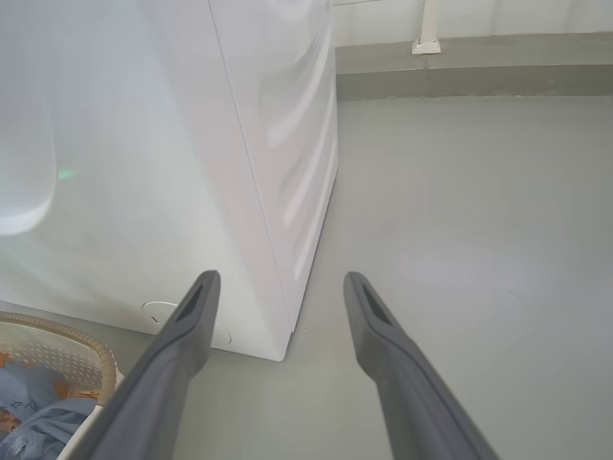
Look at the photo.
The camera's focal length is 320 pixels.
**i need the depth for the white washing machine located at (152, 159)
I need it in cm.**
About 18.1 centimeters.

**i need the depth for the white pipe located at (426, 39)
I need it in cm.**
About 90.3 centimeters.

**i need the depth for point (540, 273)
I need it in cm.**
About 46.0 centimeters.

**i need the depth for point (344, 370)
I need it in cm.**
About 38.3 centimeters.

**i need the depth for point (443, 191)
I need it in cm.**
About 60.8 centimeters.

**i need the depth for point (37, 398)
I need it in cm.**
About 30.0 centimeters.

